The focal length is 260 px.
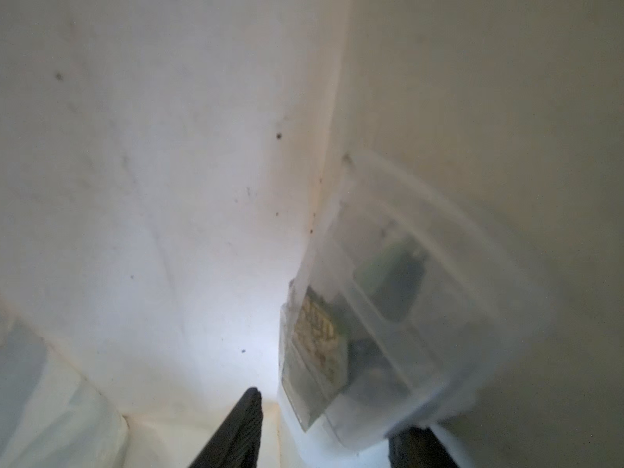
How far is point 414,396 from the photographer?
77 mm

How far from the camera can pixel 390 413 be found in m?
0.081

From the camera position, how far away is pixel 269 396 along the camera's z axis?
6.94 inches

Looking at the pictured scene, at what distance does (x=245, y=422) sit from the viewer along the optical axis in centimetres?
7.4
